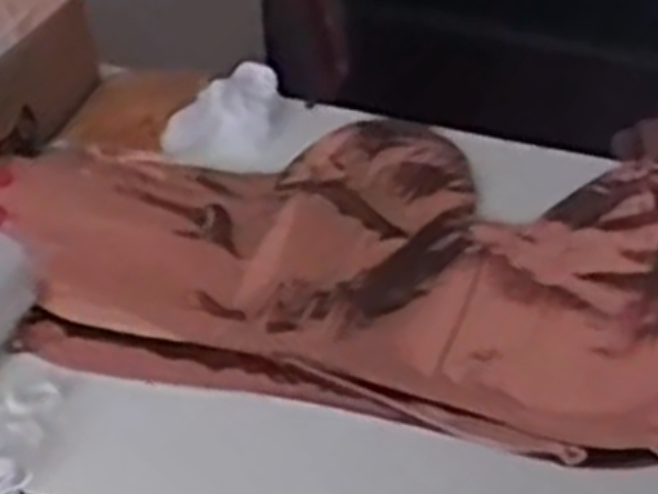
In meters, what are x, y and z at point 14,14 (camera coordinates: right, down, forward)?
(-0.203, -0.149, 0.791)

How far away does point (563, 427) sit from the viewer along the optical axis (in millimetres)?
582

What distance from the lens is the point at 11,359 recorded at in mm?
617

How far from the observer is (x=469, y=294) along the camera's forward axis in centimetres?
63.6

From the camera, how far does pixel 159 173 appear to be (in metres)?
0.721

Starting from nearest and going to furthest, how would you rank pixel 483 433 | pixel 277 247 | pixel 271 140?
1. pixel 483 433
2. pixel 277 247
3. pixel 271 140

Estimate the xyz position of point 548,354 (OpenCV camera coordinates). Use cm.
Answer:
(10.9, 5.4, 60.7)

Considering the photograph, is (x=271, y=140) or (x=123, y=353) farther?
(x=271, y=140)

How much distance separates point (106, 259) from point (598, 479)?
0.946ft

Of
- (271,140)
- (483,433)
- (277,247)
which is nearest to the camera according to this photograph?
(483,433)

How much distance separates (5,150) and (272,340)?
0.728ft

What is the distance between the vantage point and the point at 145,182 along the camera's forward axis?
2.327 feet

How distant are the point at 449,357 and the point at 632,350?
0.090 meters

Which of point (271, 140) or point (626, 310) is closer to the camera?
point (626, 310)

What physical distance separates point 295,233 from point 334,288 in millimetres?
53

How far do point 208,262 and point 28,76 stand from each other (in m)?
0.177

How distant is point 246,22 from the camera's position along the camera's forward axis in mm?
1470

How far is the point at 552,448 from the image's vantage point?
56.8 centimetres

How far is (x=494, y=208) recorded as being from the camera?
2.581 feet

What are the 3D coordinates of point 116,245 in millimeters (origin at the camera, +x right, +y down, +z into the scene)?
(-119, 0, 674)

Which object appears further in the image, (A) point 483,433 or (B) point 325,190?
(B) point 325,190

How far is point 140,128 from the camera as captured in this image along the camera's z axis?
0.766 m

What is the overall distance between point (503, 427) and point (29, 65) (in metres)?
0.365
